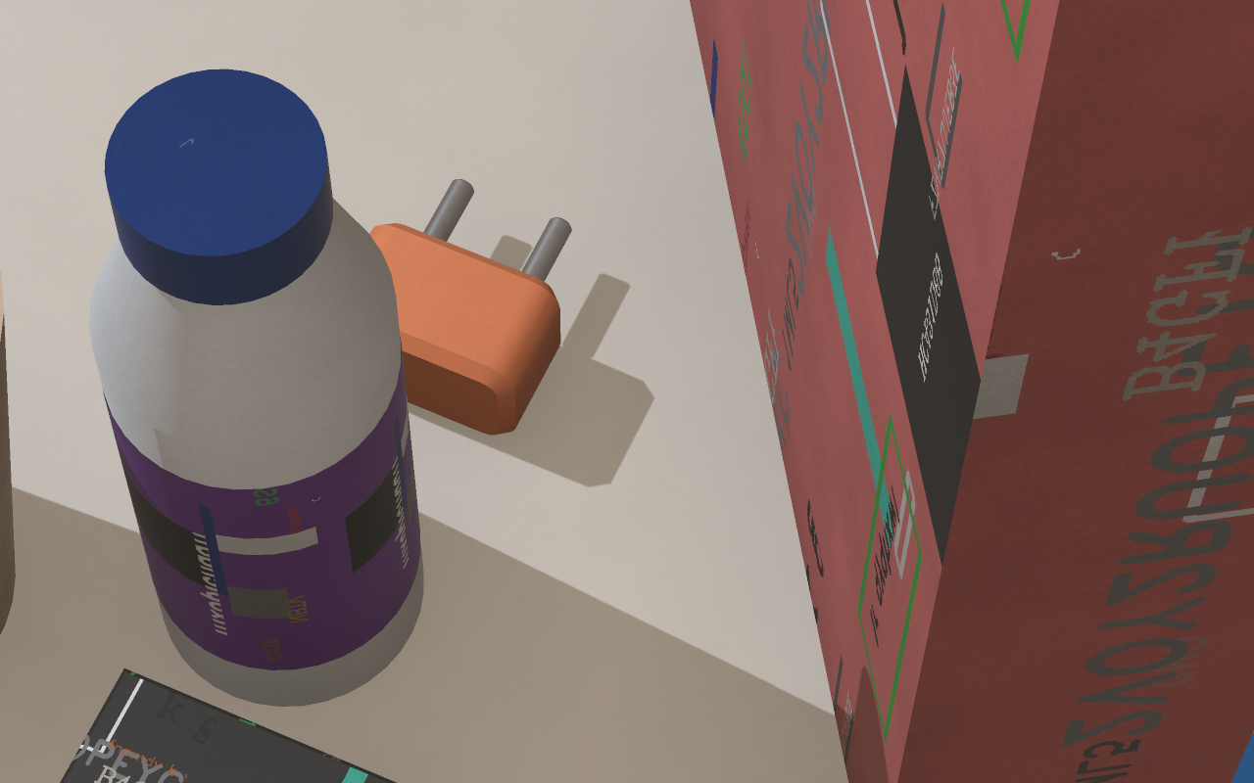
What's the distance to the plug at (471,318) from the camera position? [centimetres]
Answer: 57.4 cm.
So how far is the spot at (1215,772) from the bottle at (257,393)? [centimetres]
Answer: 15.9 cm.
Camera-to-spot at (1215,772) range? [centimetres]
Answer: 52.0 cm.
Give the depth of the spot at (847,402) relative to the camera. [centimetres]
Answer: 50.1 cm.
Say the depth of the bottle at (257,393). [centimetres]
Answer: 47.7 cm.
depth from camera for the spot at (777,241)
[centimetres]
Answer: 55.5 cm.
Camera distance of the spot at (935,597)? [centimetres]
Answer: 44.7 cm.
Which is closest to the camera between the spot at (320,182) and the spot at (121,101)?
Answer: The spot at (320,182).
